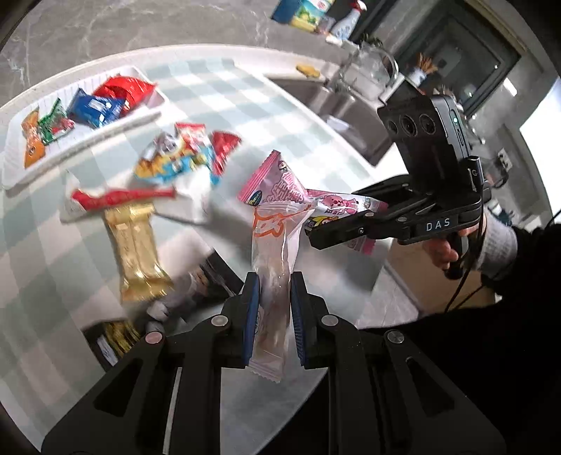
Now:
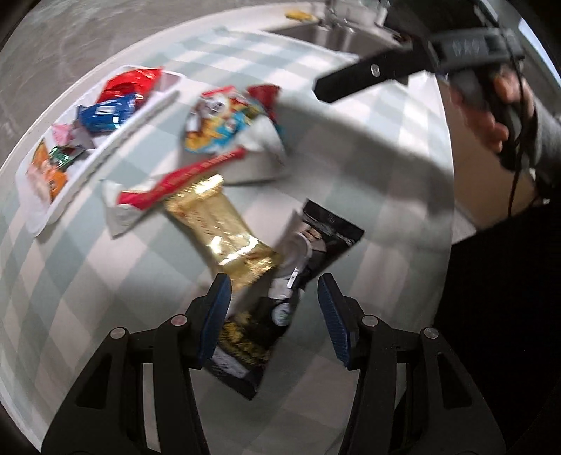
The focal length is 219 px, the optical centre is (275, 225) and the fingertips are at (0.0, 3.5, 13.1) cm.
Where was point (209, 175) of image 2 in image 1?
[145, 202]
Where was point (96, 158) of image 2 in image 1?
[74, 146]
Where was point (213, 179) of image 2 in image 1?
[146, 206]
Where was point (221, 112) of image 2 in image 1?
[171, 153]
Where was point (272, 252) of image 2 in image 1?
[169, 282]
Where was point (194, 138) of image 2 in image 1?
[144, 167]
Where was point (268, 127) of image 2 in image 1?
[204, 178]
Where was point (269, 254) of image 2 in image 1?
[166, 283]
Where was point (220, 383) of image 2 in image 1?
[102, 368]
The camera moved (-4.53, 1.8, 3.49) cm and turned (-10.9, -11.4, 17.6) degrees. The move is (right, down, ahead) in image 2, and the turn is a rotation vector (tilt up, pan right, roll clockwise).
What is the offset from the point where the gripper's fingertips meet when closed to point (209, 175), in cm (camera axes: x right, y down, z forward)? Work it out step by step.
In image 1: (145, 202)
Lens distortion: too large to triangulate
Estimated depth ≈ 18.5 cm
Right of the camera ≈ -5.8 cm
Down from the camera ≈ -4.5 cm
From the fingertips = (right, down, depth) − fingertips = (-5.8, -4.5, 18.5) − (0.0, 3.5, 13.1) = (-5.8, -8.0, 5.4) cm
Would closing now pinch that exact spot? no
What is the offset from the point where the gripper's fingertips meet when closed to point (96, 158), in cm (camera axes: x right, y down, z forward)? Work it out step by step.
In image 1: (74, 146)
Lens distortion: too large to triangulate
Estimated depth ≈ 18.2 cm
Right of the camera ≈ -20.9 cm
Down from the camera ≈ -7.9 cm
From the fingertips = (right, down, depth) − fingertips = (-20.9, -7.9, 18.2) − (0.0, 3.5, 13.1) = (-20.9, -11.4, 5.1) cm
Would closing now pinch that exact spot? no
